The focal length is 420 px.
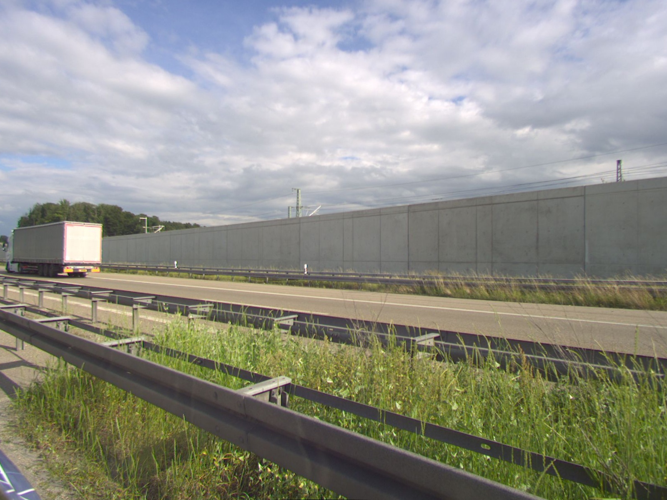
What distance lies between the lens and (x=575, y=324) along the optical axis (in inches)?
397

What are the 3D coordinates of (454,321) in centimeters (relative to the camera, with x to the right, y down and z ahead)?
(302, 174, 1050)

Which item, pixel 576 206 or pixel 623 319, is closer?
pixel 623 319

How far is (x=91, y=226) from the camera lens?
93.4ft

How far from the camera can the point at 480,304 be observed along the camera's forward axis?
49.4ft

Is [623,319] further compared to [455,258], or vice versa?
[455,258]

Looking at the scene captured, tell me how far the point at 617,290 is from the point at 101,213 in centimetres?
3009

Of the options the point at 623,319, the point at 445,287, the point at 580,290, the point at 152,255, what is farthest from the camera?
the point at 152,255

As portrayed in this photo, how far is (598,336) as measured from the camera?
8554 millimetres

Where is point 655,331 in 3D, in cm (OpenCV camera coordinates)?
(677, 168, 895)

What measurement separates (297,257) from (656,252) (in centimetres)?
2302

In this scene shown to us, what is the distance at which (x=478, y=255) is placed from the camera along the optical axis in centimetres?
2453

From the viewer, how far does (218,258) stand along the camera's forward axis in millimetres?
40943

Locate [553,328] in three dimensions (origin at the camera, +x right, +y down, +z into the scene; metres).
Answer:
(4.86, 1.70, 9.32)

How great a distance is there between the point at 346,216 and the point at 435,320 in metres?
20.7

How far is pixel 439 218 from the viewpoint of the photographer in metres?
26.1

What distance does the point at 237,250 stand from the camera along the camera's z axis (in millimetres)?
39111

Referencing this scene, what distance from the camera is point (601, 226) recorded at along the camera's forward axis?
2074 centimetres

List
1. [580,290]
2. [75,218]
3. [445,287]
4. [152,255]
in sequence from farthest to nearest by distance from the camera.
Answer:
1. [152,255]
2. [75,218]
3. [445,287]
4. [580,290]

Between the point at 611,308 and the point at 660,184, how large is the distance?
886 cm

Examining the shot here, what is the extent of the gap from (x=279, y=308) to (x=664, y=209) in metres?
18.1

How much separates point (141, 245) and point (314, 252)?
27.9 metres

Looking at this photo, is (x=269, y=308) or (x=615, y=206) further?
(x=615, y=206)
